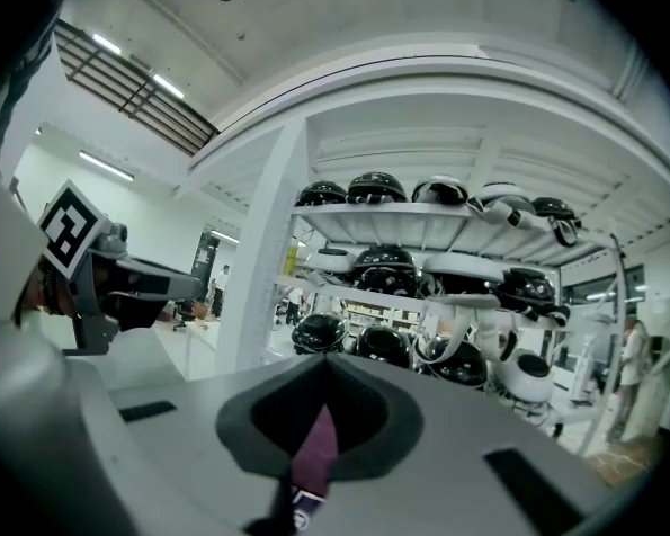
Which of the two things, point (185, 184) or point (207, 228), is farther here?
point (207, 228)

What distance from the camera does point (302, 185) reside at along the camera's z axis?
109.6 centimetres

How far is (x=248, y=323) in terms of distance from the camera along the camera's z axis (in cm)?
83.6

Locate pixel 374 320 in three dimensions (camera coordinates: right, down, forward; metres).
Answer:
(1.236, 1.631, 5.134)

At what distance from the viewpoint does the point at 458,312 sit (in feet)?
1.714

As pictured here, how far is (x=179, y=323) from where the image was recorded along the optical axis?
2655mm

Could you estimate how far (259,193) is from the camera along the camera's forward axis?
0.981m

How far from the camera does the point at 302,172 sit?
1.083 m

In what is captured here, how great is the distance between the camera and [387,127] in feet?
3.326

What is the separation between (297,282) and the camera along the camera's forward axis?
0.849 metres

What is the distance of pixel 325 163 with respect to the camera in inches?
73.11

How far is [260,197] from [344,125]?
0.837 m

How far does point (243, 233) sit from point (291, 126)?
3.006 ft

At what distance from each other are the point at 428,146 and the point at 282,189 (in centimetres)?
143.8

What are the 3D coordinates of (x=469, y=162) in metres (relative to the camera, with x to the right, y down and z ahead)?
(1.352, -1.050, 1.305)

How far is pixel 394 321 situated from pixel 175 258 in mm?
6047

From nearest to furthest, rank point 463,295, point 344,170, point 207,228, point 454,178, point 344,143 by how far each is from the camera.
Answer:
point 463,295
point 454,178
point 344,143
point 344,170
point 207,228

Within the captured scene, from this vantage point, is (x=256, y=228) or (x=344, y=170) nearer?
(x=256, y=228)

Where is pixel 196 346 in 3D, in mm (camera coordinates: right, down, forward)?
(-1402, 802, 1341)

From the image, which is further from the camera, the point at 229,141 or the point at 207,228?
the point at 207,228

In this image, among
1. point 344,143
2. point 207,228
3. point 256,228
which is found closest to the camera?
point 256,228

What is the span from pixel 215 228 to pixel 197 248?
84.4cm

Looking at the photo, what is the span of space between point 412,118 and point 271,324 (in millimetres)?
1635
